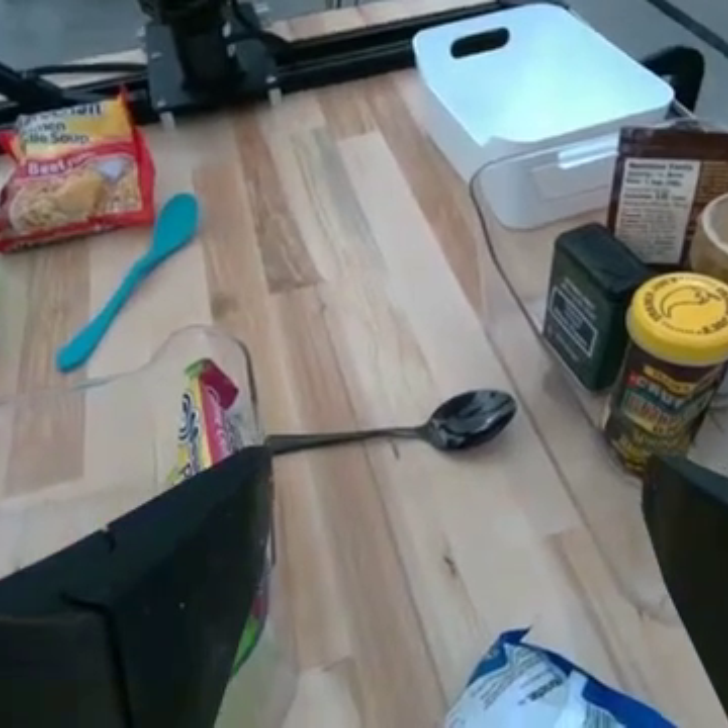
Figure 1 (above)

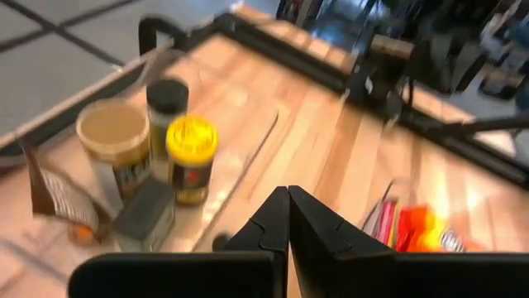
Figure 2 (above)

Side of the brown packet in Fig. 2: left.
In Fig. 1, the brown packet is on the right.
